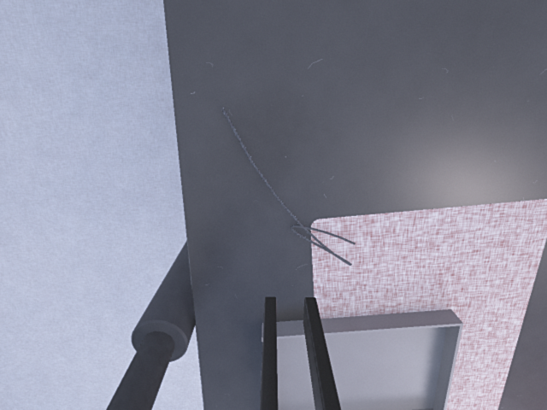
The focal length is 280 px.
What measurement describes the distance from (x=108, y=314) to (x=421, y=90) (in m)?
1.459

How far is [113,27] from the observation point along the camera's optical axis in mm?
872

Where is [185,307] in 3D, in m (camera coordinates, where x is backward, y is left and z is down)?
(-0.476, 0.149, 0.174)

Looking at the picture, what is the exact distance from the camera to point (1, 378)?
4.612 ft

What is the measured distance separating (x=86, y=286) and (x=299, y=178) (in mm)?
1255

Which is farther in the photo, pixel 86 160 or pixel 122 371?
pixel 122 371

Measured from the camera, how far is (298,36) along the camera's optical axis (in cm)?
31.2

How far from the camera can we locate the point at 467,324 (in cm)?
46.1

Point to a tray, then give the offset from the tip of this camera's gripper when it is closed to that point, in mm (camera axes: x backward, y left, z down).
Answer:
[374,360], offset (-338, -167, 215)

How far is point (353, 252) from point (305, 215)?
93mm

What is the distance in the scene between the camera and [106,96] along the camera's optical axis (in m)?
0.943

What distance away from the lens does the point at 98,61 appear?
2.972 ft

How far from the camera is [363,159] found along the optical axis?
36.2 centimetres

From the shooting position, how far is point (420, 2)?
302 millimetres

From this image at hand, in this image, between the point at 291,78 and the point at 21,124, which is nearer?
the point at 291,78

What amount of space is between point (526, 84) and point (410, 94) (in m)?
0.136

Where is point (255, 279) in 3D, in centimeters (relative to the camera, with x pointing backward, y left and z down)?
(-42.6, 2.8, 11.4)

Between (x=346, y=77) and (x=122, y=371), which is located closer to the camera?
(x=346, y=77)
